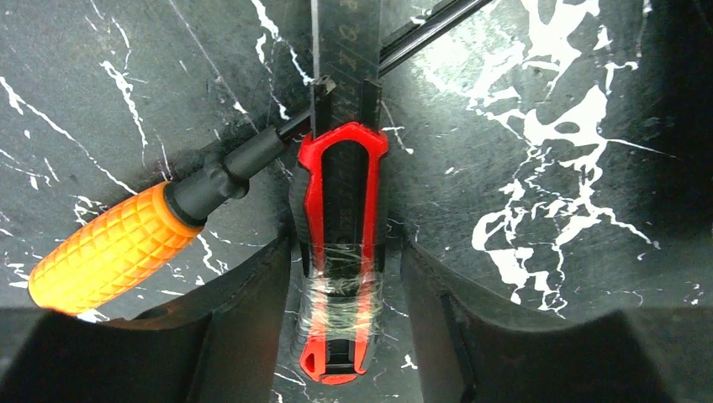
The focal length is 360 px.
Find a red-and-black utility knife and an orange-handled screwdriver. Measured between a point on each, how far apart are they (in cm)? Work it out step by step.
Red-and-black utility knife: at (337, 203), depth ≈ 12.0 cm
Orange-handled screwdriver: at (114, 252), depth ≈ 11.8 cm
Gap in the image plane ≈ 7.5 cm
Depth gap = 12.0 − 11.8 = 0.2 cm
Distance = √(gap in the image plane² + depth gap²) = √(7.5² + 0.2²) = 7.5 cm
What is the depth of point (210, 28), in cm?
10.3
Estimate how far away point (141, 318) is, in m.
0.07
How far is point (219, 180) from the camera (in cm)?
11.6
